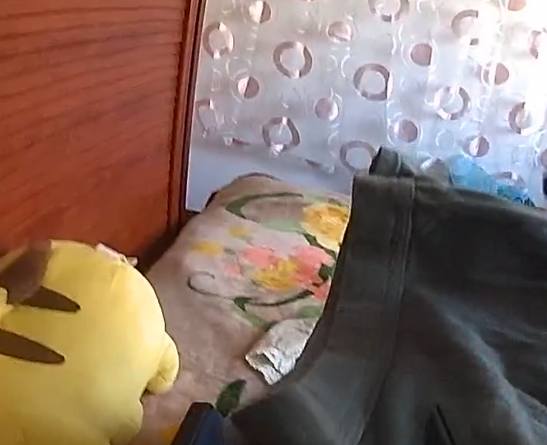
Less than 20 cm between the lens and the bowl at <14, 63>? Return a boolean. not in view
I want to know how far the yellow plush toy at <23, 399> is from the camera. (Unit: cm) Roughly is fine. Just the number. 40
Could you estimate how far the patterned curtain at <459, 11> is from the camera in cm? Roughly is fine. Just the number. 172
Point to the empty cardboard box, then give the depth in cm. not visible
